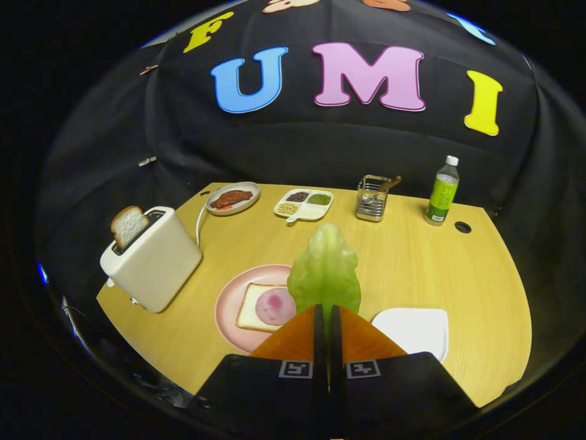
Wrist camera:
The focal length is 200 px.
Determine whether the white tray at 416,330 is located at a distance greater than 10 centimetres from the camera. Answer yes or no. Yes
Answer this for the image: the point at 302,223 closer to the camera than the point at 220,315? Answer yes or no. No
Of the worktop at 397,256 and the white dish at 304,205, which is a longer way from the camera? The white dish
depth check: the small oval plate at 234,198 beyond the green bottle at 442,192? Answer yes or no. Yes
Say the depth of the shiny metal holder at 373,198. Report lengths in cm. About 47.1 centimetres
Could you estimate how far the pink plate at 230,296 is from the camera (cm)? About 34.8 centimetres
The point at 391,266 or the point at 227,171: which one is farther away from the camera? The point at 227,171
